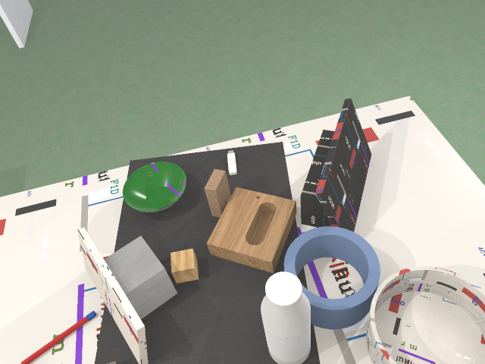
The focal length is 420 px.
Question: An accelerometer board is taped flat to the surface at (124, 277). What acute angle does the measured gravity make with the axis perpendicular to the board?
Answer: 0°

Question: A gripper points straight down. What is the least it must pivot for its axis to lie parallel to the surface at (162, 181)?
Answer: 48°

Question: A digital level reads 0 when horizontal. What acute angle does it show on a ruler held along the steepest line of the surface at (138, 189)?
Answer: 45°

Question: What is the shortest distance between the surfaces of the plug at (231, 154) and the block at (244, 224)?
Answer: 5 cm

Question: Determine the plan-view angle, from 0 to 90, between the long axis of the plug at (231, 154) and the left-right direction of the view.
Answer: 85°

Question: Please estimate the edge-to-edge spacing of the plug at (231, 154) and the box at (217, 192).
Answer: 4 cm

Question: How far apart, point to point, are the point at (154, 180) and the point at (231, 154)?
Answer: 12 cm

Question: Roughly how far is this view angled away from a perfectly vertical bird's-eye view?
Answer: 42°

